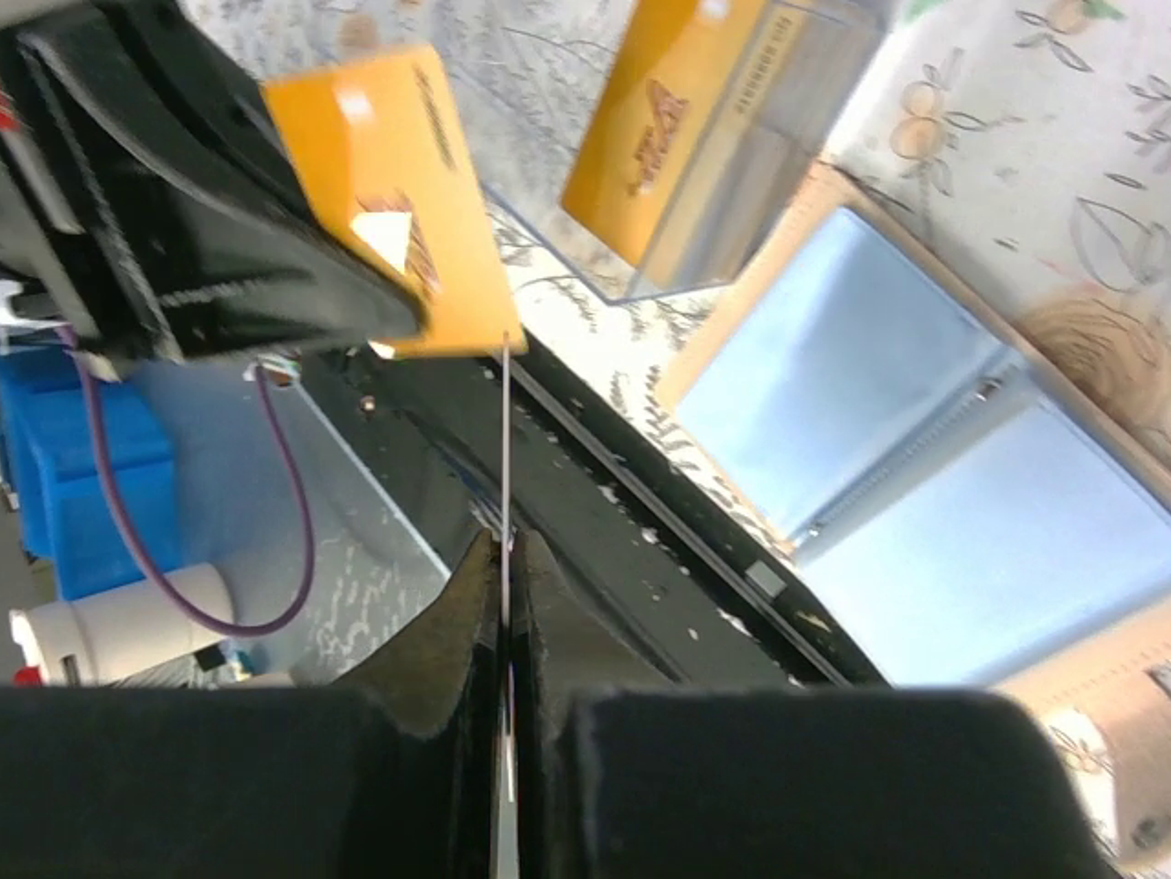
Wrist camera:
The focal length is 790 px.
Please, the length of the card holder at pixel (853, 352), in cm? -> about 9.3 centimetres
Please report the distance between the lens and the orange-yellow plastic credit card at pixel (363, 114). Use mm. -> about 202 millimetres
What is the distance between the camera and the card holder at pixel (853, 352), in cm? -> about 24.1 centimetres
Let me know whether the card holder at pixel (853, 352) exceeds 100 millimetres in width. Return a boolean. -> false
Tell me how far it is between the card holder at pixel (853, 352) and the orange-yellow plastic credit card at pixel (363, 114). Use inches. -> about 6.2 inches
